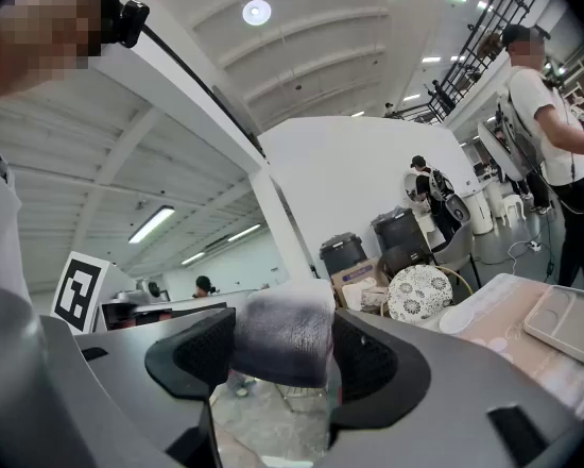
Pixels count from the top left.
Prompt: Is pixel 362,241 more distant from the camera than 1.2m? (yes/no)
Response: yes

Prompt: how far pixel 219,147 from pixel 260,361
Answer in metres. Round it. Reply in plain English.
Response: Somewhere around 1.7m.

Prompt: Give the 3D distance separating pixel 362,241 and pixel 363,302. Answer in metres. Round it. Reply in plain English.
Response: That's roughly 1.6m.

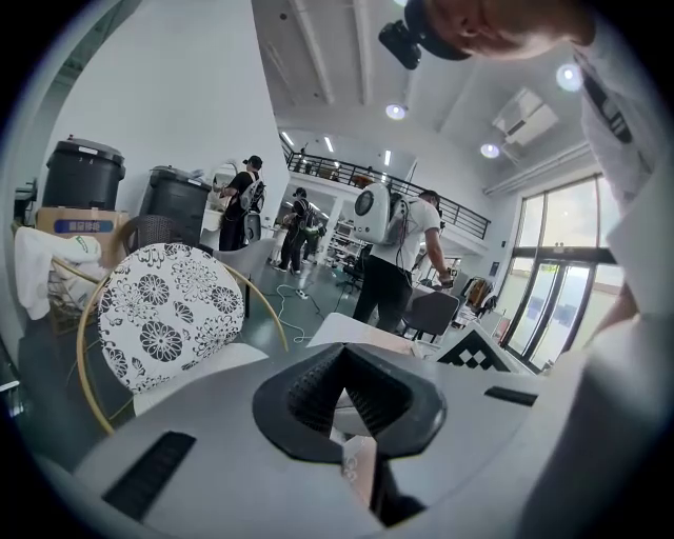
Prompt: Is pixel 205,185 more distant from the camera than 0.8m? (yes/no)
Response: yes

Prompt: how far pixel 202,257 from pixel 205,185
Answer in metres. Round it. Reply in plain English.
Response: Somewhere around 1.3m.

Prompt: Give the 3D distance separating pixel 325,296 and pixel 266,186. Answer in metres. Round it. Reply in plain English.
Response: That's roughly 2.4m.

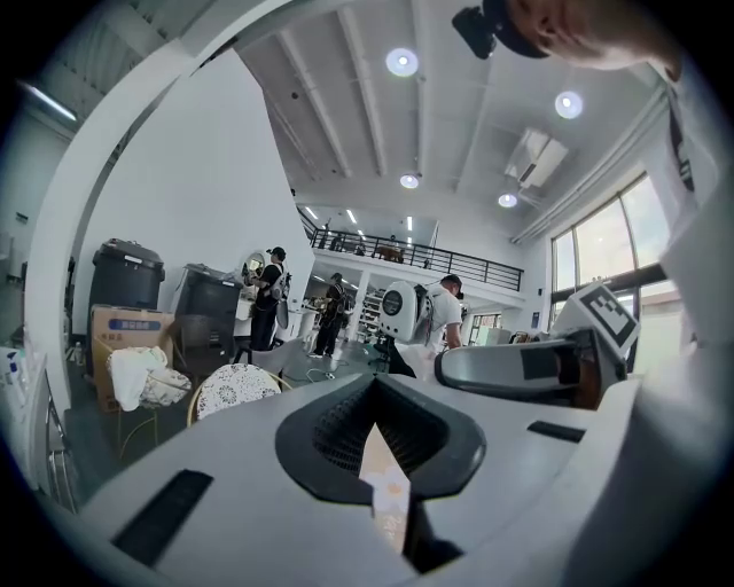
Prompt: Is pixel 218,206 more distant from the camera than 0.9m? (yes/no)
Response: yes

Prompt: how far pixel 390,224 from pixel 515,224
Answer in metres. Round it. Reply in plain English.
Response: Somewhere around 4.5m.

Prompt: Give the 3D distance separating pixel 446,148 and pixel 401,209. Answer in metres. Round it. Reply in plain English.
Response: That's roughly 2.3m.

